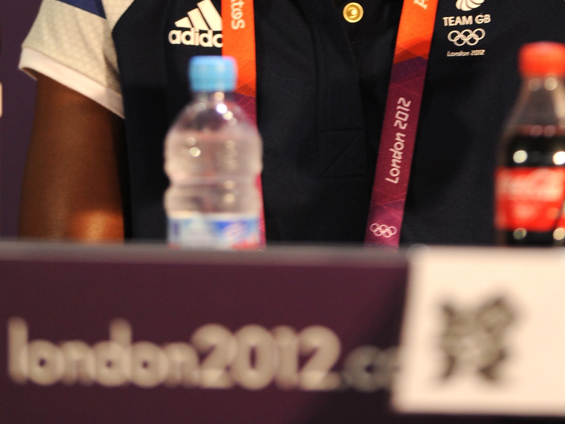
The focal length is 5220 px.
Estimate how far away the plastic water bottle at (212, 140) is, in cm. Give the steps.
Edge pixels: (211, 55), (214, 248)
Actual size ~ 13.4 cm
Apparent size = sqrt((214 - 211)**2 + (248 - 55)**2) = 193 px
Depth = focal length * actual size / apparent size = 5220 * 13.4 / 193 = 362.4 cm
